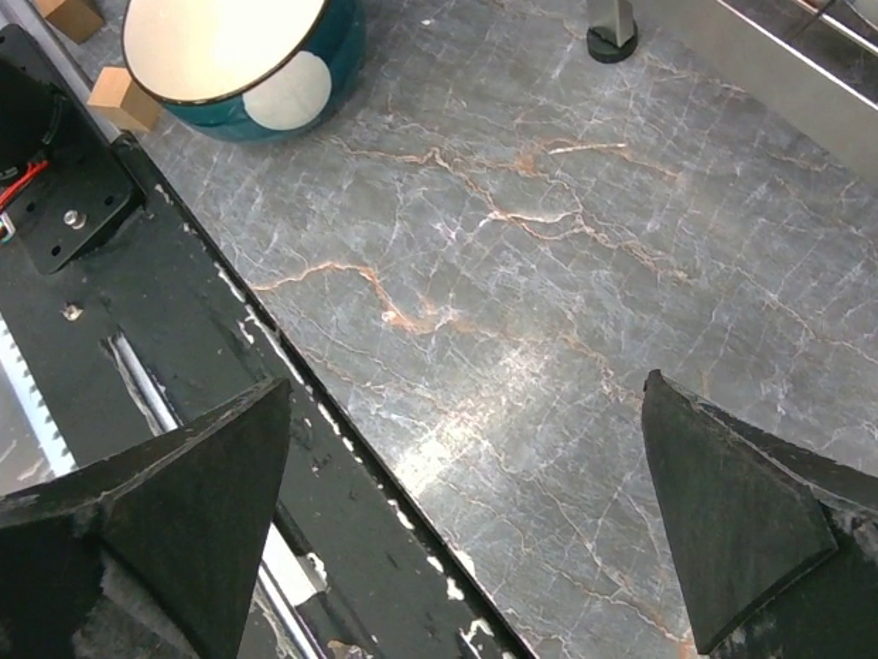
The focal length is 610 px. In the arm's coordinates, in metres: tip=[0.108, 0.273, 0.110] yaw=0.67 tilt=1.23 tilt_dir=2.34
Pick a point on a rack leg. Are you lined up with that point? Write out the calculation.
Rack leg: at (618, 51)
Spot straight below the gripper: (538, 443)
Offset right in the picture ~ 0.045 m
Offset up in the picture ~ 0.174 m
Picture right, in the arm's axes = (cos(yaw), sin(yaw)) = (cos(0.67), sin(0.67)) = (0.784, 0.621)
Picture up, in the arm's axes = (-sin(yaw), cos(yaw)) = (-0.621, 0.784)
Move = offset right * picture right + offset up * picture up = 0.045 * (0.784, 0.621) + 0.174 * (-0.621, 0.784) = (-0.073, 0.164) m
Goal = tip + move = (0.108, 0.273) + (-0.073, 0.164) = (0.035, 0.437) m
Length of the move = sqrt((-0.073)**2 + 0.164**2) = 0.180 m
Lined up (within 0.02 m)? 0.180 >= 0.02, so no
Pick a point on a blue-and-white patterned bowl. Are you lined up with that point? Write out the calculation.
Blue-and-white patterned bowl: at (243, 47)
Spot straight below the gripper: (538, 443)
Offset right in the picture ~ -0.113 m
Offset up in the picture ~ 0.168 m
Picture right, in the arm's axes = (cos(yaw), sin(yaw)) = (cos(0.67), sin(0.67)) = (0.784, 0.621)
Picture up, in the arm's axes = (-sin(yaw), cos(yaw)) = (-0.621, 0.784)
Move = offset right * picture right + offset up * picture up = -0.113 * (0.784, 0.621) + 0.168 * (-0.621, 0.784) = (-0.193, 0.062) m
Goal = tip + move = (0.108, 0.273) + (-0.193, 0.062) = (-0.085, 0.335) m
Length of the move = sqrt((-0.193)**2 + 0.062**2) = 0.203 m
Lined up (within 0.02 m)? 0.203 >= 0.02, so no
